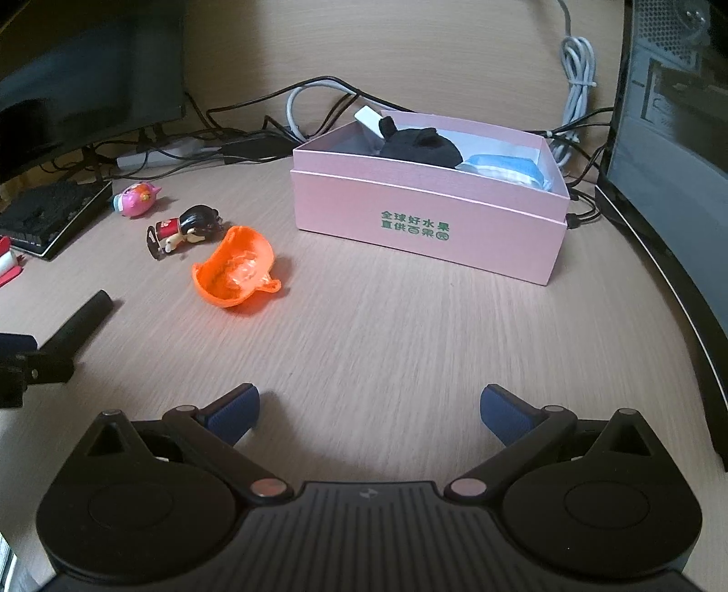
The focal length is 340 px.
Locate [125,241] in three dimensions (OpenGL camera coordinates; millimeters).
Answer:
(-246, 68, -273)

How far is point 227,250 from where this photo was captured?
205mm

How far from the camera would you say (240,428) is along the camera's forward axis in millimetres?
114

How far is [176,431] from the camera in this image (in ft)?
0.228

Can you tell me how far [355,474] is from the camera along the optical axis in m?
0.128

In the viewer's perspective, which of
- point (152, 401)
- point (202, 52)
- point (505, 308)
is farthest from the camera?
point (202, 52)

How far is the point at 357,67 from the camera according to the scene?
376 mm

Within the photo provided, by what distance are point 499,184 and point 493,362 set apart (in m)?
0.106

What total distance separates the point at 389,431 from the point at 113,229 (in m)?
0.366

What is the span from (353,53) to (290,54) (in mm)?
93

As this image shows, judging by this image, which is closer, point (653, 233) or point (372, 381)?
point (372, 381)

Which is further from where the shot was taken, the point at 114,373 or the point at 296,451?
the point at 114,373

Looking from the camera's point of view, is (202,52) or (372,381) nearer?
(372,381)

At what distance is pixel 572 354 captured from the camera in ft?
0.567

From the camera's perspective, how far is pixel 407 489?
2.16 inches

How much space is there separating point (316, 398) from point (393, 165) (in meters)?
0.149

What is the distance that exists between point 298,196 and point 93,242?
0.254 m

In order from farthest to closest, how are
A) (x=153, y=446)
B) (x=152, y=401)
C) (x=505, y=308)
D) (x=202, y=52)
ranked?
(x=202, y=52)
(x=505, y=308)
(x=152, y=401)
(x=153, y=446)

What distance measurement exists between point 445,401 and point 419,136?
21.4 cm

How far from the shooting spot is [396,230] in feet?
0.771

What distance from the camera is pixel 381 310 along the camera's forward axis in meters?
0.200

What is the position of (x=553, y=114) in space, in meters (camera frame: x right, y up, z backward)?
(0.246, 0.259, -0.350)

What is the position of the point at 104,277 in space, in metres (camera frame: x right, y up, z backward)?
(-0.232, 0.028, -0.230)
